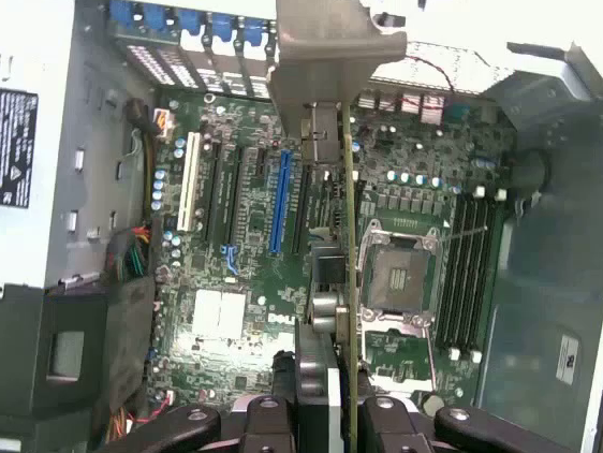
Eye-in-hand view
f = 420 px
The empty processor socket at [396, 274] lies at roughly 385 mm from the camera.
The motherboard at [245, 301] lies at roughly 383 mm from the camera.
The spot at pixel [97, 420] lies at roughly 260 mm from the camera.
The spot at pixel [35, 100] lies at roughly 232 mm from the camera.
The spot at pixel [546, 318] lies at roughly 315 mm from the camera.
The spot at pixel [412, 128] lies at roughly 387 mm from the camera.
